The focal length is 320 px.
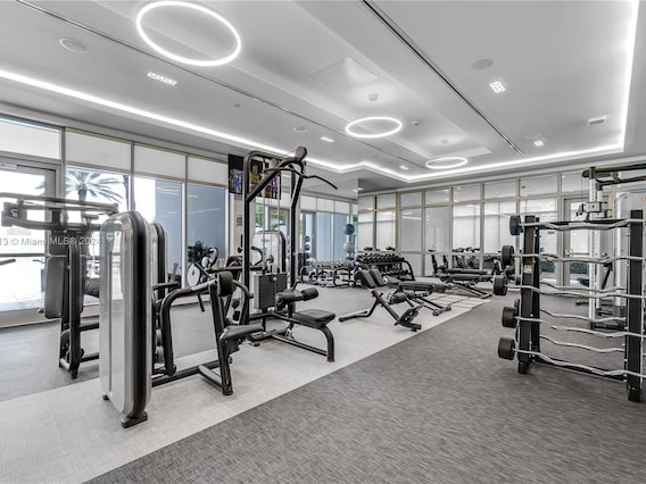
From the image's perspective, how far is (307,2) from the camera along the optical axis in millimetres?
2949

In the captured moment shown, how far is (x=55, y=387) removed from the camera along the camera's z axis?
2.75 metres

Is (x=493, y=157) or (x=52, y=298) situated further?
(x=493, y=157)

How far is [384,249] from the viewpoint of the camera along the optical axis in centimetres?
1294

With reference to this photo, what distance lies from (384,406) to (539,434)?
1014 millimetres

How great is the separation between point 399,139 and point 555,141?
3.48 metres

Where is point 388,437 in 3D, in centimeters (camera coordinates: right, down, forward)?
(42, 127, 207)

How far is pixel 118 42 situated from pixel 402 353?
4.84 m

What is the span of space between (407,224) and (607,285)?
22.0ft

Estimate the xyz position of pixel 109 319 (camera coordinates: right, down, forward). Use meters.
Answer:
(-1.58, 0.58, 2.34)

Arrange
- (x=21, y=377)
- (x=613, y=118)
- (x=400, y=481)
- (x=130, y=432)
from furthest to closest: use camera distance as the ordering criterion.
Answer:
(x=613, y=118) > (x=21, y=377) > (x=130, y=432) > (x=400, y=481)

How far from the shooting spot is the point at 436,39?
354cm

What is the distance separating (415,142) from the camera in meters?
8.11

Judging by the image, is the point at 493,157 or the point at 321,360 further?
the point at 493,157

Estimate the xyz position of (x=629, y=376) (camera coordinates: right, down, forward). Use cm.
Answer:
(247, 109, 259)

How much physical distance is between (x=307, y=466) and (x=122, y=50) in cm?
473

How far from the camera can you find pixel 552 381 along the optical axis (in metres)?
2.92

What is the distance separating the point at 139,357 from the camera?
207cm

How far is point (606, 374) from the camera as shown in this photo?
275 centimetres

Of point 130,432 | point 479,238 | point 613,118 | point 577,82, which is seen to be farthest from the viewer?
point 479,238

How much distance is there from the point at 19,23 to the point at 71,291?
2973 mm

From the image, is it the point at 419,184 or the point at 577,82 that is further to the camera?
the point at 419,184

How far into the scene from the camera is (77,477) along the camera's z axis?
5.58ft
